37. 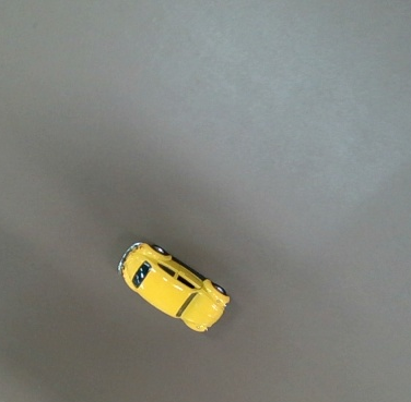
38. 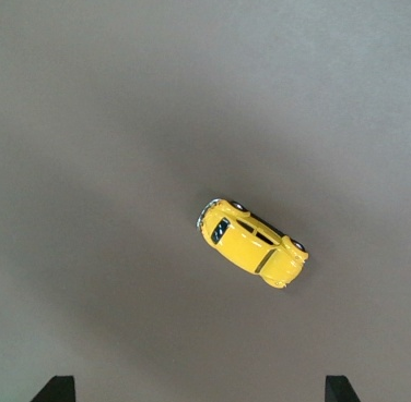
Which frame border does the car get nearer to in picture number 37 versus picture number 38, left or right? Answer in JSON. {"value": "left"}
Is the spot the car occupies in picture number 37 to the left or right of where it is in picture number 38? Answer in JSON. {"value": "left"}
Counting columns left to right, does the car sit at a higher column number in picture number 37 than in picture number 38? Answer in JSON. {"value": "no"}
